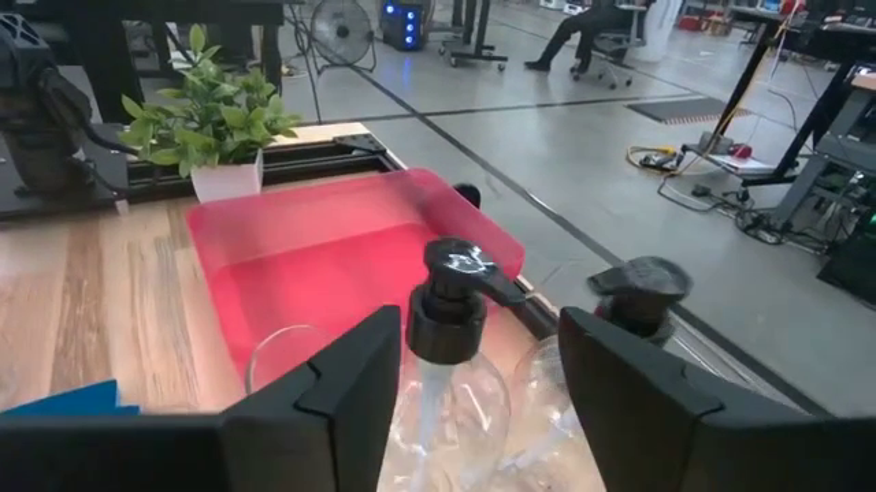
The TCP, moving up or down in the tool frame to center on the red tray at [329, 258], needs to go 12 cm down.
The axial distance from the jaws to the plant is 35 cm.
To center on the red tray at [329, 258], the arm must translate left.
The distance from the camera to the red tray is 47 cm.
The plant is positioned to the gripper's left.
